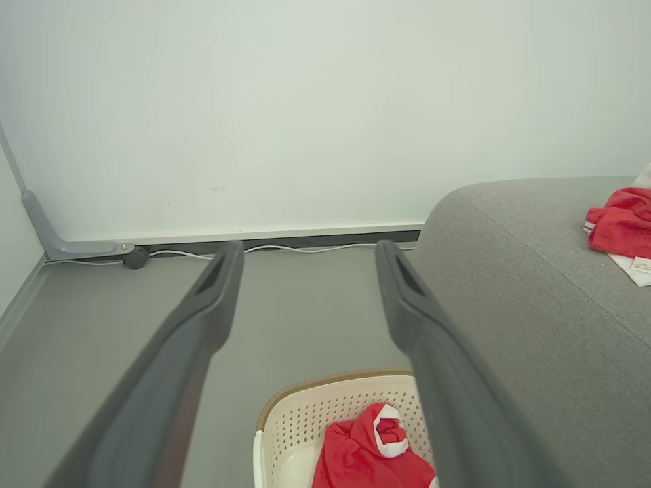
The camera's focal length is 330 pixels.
From the camera's viewpoint, is pixel (466, 154) closer in than the basket located at (298, 420)?
A. Yes B. No
Answer: B. No
Please tell me the depth of pixel (351, 77) as seen from the camera.
A. 125.4 cm B. 72.6 cm
Answer: B. 72.6 cm
Tell me how far into the scene pixel (350, 340) sits, measured from the camera.
A. 73.0 cm B. 122.4 cm C. 43.6 cm
Answer: A. 73.0 cm
Which object lies further away from the lens, pixel (496, 273) or pixel (513, 32)?
A. pixel (496, 273) B. pixel (513, 32)
Answer: B. pixel (513, 32)
How far is pixel (466, 154) away from the basket located at (298, 420)?
A. 43.5 cm B. 79.4 cm
Answer: B. 79.4 cm
If I'm looking through this camera, how far away is pixel (626, 194)?
A. 202.0 cm B. 50.2 cm C. 100.7 cm D. 25.0 cm
Answer: B. 50.2 cm
